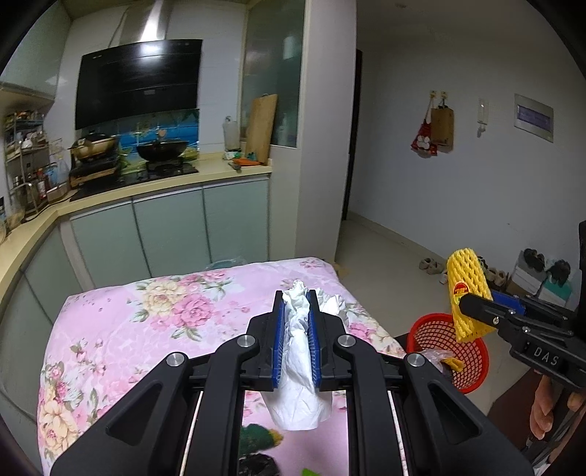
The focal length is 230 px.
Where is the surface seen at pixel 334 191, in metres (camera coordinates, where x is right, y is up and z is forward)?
(0.227, 0.276, 1.171)

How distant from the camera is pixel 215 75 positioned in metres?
1.199

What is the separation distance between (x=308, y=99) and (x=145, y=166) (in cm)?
107.6

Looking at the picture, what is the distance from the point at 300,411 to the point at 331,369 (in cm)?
3.5

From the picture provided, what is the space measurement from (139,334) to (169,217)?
82.0cm

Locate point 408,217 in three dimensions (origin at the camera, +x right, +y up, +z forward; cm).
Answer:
(114.8, 25.8, 201.1)

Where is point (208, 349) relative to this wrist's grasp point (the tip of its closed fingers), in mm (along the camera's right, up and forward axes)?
(-132, -133, 183)

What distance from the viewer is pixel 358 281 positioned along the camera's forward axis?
5.244 feet

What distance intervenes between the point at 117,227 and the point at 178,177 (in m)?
0.400

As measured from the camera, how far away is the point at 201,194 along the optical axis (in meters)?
1.047

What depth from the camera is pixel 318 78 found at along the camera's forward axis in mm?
816

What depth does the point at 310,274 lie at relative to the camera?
1.681 feet

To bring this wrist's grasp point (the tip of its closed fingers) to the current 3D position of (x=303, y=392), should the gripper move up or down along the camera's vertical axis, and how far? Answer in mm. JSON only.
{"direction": "down", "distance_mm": 29}

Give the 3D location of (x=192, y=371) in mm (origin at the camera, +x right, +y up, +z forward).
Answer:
(-34, -43, 62)

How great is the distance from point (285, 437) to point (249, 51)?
1.857 meters

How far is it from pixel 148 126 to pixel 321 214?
1266 mm

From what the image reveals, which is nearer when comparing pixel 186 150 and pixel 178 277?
pixel 178 277

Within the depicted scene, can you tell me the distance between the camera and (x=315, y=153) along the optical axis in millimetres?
997

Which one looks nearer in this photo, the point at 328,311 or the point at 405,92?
the point at 328,311

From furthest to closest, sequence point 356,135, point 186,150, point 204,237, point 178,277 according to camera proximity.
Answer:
point 356,135, point 186,150, point 204,237, point 178,277

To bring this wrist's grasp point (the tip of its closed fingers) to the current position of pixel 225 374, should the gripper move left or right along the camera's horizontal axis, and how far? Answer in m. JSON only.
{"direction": "left", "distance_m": 0.019}

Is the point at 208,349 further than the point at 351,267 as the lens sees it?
No

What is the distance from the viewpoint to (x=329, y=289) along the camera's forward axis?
0.467m

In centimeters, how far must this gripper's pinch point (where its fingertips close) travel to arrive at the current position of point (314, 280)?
37.0

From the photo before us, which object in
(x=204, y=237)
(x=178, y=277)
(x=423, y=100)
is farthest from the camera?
(x=423, y=100)

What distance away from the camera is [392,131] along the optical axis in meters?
1.867

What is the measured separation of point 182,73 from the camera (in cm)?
99.0
